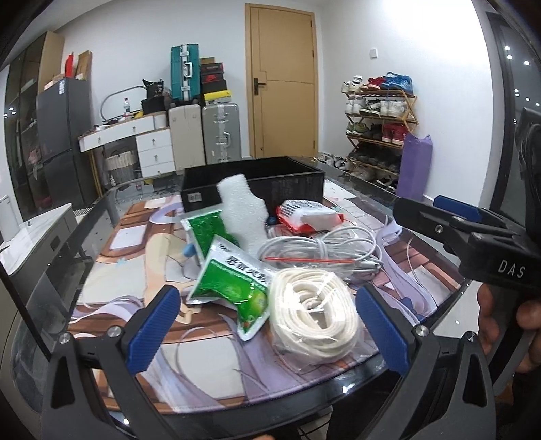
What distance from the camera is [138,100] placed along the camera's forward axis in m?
1.60

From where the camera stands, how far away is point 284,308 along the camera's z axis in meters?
0.13

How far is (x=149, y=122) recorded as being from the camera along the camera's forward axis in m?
1.51

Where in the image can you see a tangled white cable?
(321,251)

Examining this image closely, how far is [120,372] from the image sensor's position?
0.04m

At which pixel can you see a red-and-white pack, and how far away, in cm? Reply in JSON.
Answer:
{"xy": [306, 215], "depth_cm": 19.9}

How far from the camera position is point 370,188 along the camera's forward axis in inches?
18.10

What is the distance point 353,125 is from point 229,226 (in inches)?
74.38

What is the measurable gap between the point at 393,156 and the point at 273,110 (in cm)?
150.1

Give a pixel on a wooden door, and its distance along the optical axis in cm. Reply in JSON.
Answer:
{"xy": [282, 84], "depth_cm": 215.2}

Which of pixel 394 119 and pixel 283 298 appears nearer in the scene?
pixel 283 298

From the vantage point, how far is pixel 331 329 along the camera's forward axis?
0.11 meters

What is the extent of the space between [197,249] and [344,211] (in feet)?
0.76

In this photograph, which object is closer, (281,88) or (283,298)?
(283,298)

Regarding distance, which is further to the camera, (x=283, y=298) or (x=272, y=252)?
(x=272, y=252)

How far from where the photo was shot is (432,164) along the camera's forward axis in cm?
119.9

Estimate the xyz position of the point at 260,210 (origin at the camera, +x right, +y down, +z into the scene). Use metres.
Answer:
(-0.009, -0.009, 0.194)

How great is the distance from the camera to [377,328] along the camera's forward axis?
0.258 feet

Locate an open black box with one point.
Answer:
(253, 181)

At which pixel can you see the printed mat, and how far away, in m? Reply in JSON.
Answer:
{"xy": [134, 278], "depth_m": 0.185}

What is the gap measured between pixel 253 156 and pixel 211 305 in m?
2.47

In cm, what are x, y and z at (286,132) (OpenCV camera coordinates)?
(20.1, -109.9, 246.5)
